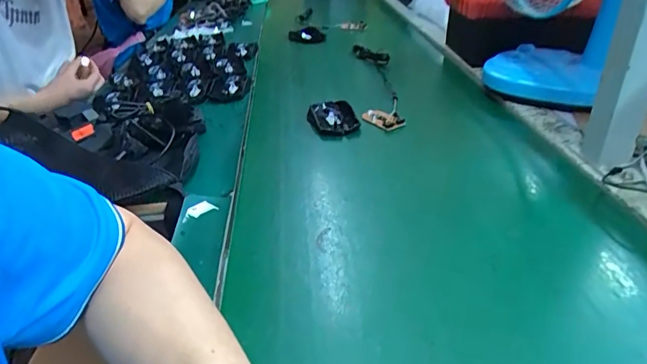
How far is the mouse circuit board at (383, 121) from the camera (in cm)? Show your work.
Edge pixels: (361, 118), (406, 123)
Physical size ≈ 6.7 cm
Apparent size = sqrt((406 - 361)^2 + (123 - 118)^2) = 45 px
Focal length ≈ 450 px
Distance = focal length * physical size / apparent size = 450 * 6.7 / 45 = 67.0 cm
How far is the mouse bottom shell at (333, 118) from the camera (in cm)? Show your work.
Edge pixels: (307, 120), (358, 120)
Physical size ≈ 7.9 cm
Apparent size = 358 - 307 = 51 px
Distance = focal length * physical size / apparent size = 450 * 7.9 / 51 = 69.7 cm
